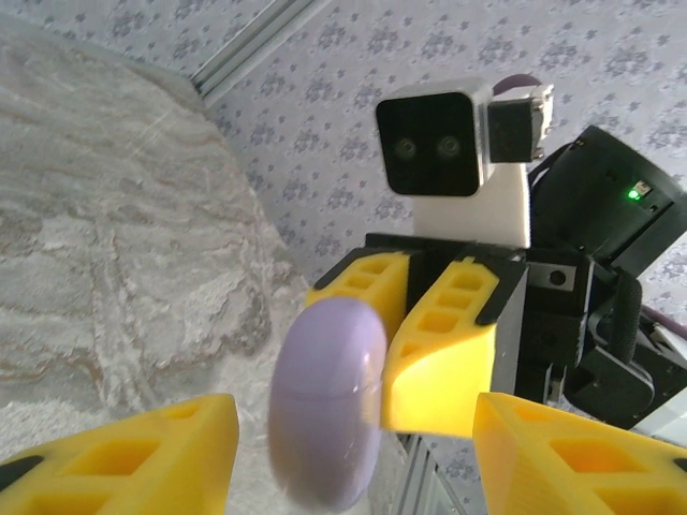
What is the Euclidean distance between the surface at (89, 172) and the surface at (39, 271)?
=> 13.7 cm.
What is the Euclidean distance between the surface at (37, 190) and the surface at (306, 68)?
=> 48.0 cm.
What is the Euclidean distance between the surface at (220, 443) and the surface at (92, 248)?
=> 36.6 cm.
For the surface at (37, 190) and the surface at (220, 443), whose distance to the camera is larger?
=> The surface at (37, 190).
